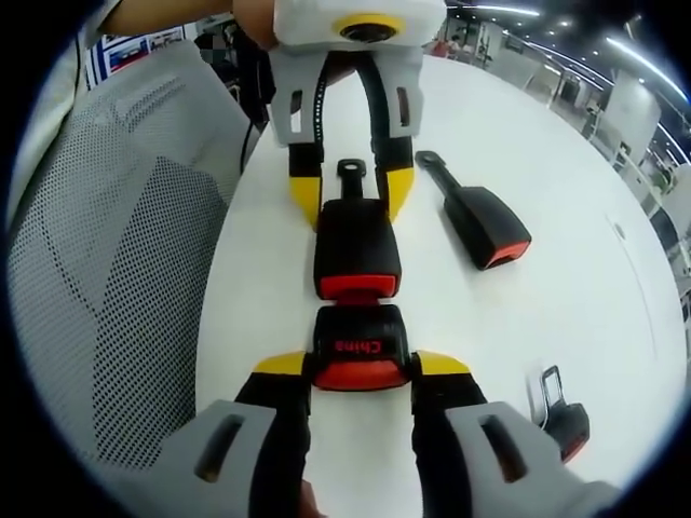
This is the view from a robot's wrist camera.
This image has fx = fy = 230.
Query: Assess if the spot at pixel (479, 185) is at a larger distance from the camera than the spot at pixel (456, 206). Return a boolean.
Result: True
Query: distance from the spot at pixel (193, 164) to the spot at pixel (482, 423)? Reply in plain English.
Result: The 3D distance between the spot at pixel (193, 164) and the spot at pixel (482, 423) comes to 286 mm.
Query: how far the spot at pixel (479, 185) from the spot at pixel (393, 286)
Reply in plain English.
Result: The segment joining the spot at pixel (479, 185) and the spot at pixel (393, 286) has a length of 179 mm.
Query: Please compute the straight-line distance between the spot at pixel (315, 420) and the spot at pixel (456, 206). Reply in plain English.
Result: Measured in 3D, the distance from the spot at pixel (315, 420) to the spot at pixel (456, 206) is 187 mm.
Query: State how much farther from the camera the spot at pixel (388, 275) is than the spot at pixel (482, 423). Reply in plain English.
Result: The range offset of the spot at pixel (388, 275) beyond the spot at pixel (482, 423) is 79 mm.
